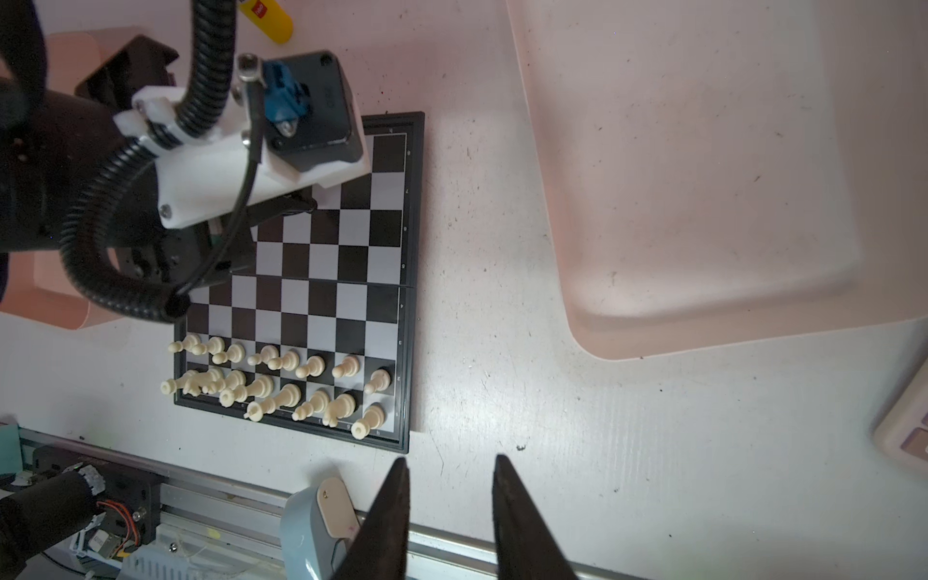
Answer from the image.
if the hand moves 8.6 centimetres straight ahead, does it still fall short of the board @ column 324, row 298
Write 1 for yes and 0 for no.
1
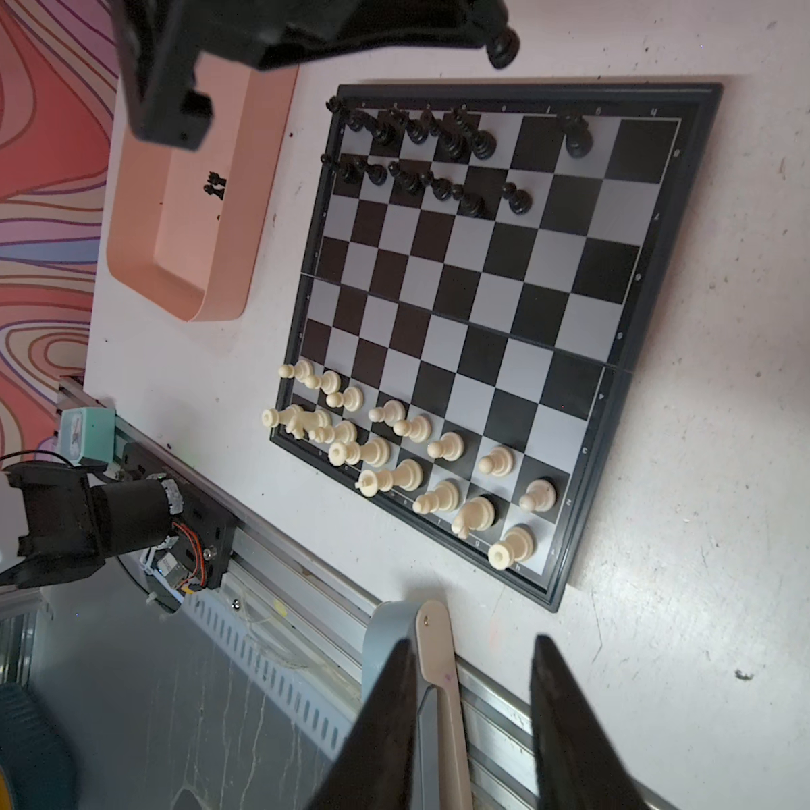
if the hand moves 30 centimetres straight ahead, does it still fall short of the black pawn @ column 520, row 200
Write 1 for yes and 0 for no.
0
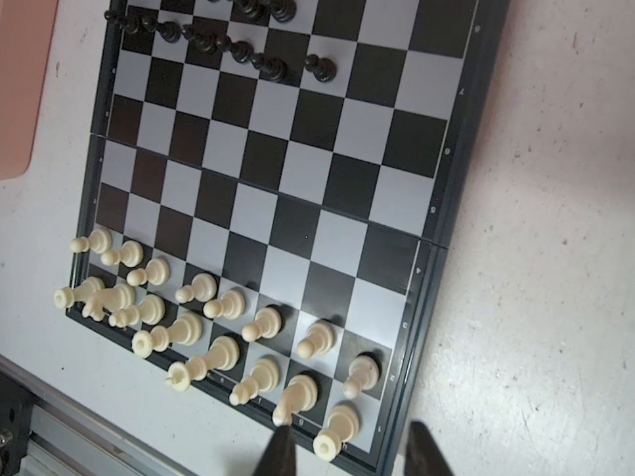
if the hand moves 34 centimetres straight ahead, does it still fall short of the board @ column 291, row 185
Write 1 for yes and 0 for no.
0
